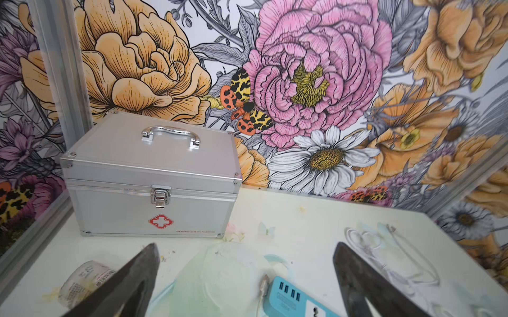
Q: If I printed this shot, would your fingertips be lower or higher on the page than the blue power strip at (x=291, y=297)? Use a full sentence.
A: The fingertips are higher in the shot.
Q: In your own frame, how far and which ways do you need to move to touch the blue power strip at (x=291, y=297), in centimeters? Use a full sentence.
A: Along the gripper's own axes, the blue power strip at (x=291, y=297) is offset from the fingertips by 7.4 cm right, 26.0 cm down and 10.7 cm forward.
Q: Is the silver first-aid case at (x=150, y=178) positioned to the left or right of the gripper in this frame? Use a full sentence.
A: Aligning the TCP with the silver first-aid case at (x=150, y=178) requires a shift to the left.
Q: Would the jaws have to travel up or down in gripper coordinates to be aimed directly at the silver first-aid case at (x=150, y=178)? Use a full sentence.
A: In the gripper's own frame, pointing straight at the silver first-aid case at (x=150, y=178) requires the gripper to move down.
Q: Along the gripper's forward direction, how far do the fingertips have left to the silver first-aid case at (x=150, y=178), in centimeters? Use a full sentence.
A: The forward distance from the fingertips along the gripper's pointing direction to the silver first-aid case at (x=150, y=178) is 15.2 cm.
